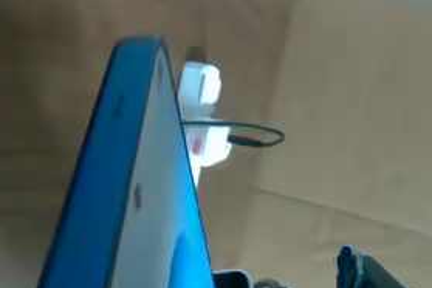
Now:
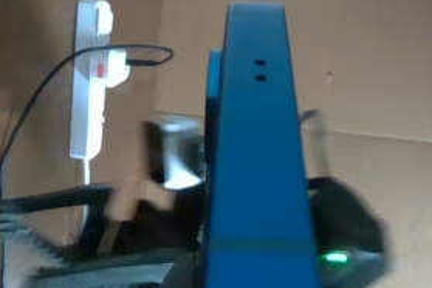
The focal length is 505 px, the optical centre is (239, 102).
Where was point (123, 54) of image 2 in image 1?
[225, 130]
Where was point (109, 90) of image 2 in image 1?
[205, 169]
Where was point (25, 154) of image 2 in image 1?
hidden
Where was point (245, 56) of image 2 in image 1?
moved
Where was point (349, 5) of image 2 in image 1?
out of view
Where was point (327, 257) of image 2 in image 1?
out of view
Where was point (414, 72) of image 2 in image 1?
out of view
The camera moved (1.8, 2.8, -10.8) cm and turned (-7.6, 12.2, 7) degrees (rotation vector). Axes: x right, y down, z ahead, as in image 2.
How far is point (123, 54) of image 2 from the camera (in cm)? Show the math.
Same point in image 1: (225, 130)
Lens distortion: small
Corrected for the turn = (225, 130) rotated by (7.6, -12.2, -7) degrees = (115, 71)
Disparity in y = 71 - 54 = 17 px
Pixels from centre = 71 - 102 = -31 px
Depth = (focal length * move down - pixels from centre * move ahead) / disparity = (505 * 2.8 - (-31) * (-10.8)) / 17 = (1414 - 334.8) / 17 = 1079.2 / 17 = 63.5 cm
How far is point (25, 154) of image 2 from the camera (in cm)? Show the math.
Same point in image 1: hidden, so can't triangulate
Estimated depth ~ 53.5 cm
